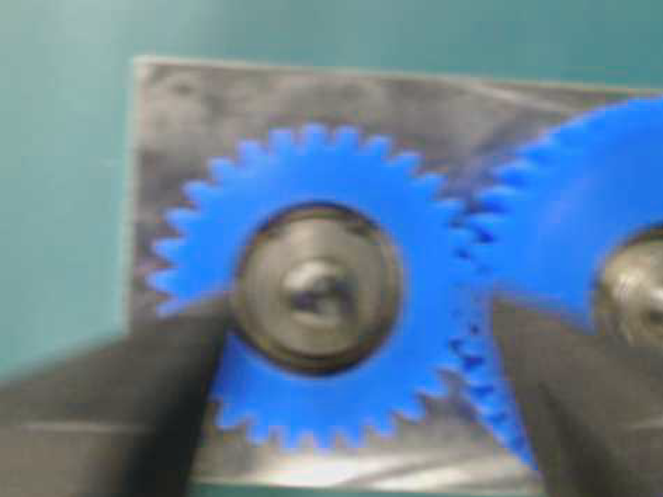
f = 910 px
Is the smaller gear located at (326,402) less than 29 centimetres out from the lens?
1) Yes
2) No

1) Yes

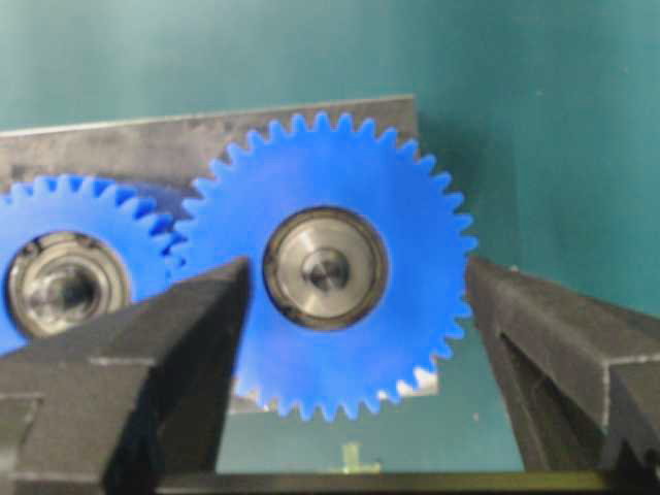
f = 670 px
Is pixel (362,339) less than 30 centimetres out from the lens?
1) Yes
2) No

1) Yes

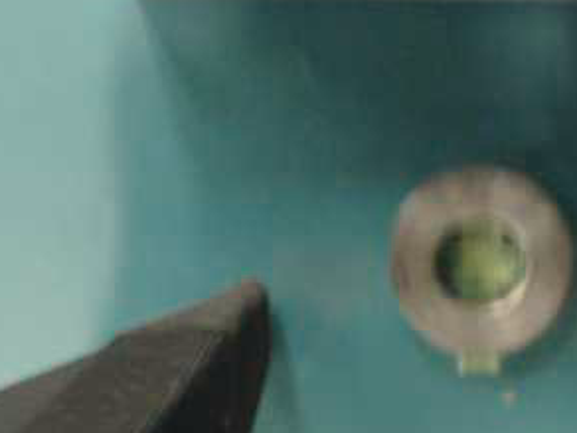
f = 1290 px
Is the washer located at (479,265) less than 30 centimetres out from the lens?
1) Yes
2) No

1) Yes

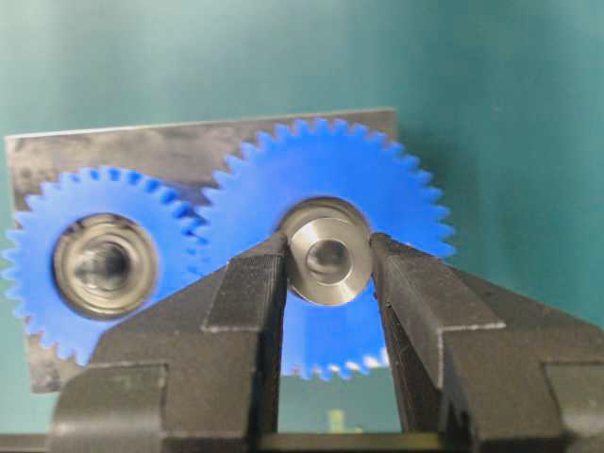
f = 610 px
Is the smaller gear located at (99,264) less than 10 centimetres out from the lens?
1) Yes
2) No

2) No

